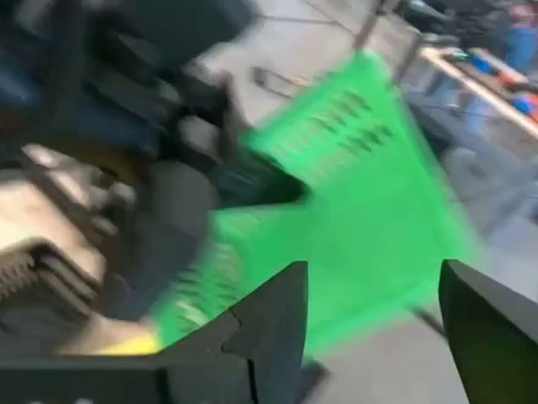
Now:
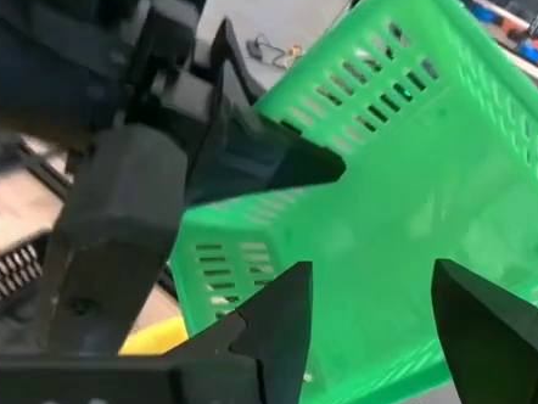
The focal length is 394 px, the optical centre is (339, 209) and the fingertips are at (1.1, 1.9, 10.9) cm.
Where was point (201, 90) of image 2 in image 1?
[210, 132]
